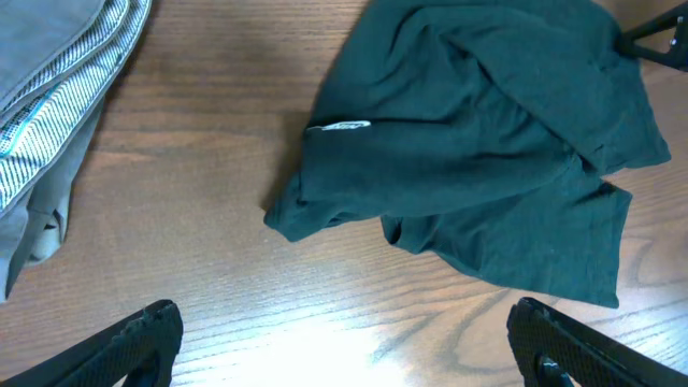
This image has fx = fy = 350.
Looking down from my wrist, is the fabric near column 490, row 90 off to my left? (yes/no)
no
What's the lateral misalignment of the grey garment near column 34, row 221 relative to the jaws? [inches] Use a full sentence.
To be in line with the grey garment near column 34, row 221, the fingertips should slide 7.3 inches left.
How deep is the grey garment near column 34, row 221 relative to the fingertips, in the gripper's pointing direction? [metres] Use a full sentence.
For the fingertips to be even with the grey garment near column 34, row 221, the arm must advance 0.107 metres.
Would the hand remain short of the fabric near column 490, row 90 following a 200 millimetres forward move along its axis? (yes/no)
yes
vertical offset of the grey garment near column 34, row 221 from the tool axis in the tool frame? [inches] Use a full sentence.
For the arm to point straight at the grey garment near column 34, row 221, its up/down shift in the end effector's frame is 1.3 inches down.
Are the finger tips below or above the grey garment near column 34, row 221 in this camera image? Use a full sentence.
The finger tips appear below the grey garment near column 34, row 221 in the camera image.
